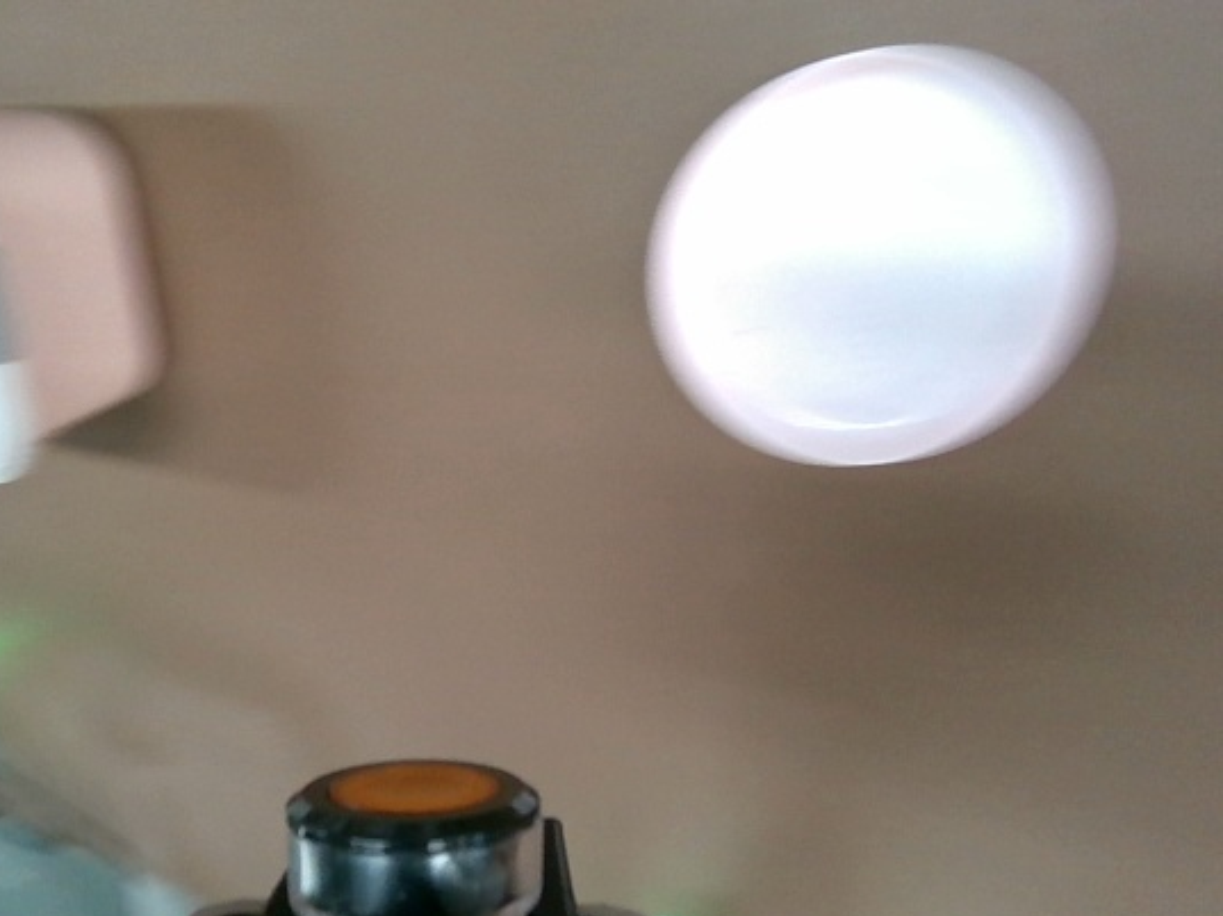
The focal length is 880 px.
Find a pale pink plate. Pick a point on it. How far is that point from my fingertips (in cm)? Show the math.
Where the fingertips would meet: pixel (441, 871), depth ≈ 16.4 cm
Pale pink plate: pixel (882, 251), depth ≈ 40.8 cm
Ahead = object depth - fingertip depth = 40.8 - 16.4 = 24.4 cm
Right of the fingertips ≈ 18.9 cm
Down from the fingertips ≈ -19.9 cm
Distance = sqrt(ahead^2 + right^2 + down^2) = sqrt(24.4^2 + 18.9^2 + (-19.9)^2) = 36.7 cm
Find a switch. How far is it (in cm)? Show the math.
Pixel: (415, 839)
Edge pixels: (288, 853), (538, 853)
Size in pixels = 538 - 288 = 250 px
True size ≈ 3.4 cm
Distance = focal length * true size / size in pixels = 880 * 3.4 / 250 = 12.0 cm
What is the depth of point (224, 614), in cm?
71.3
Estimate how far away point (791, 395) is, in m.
0.452
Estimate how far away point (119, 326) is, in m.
0.610
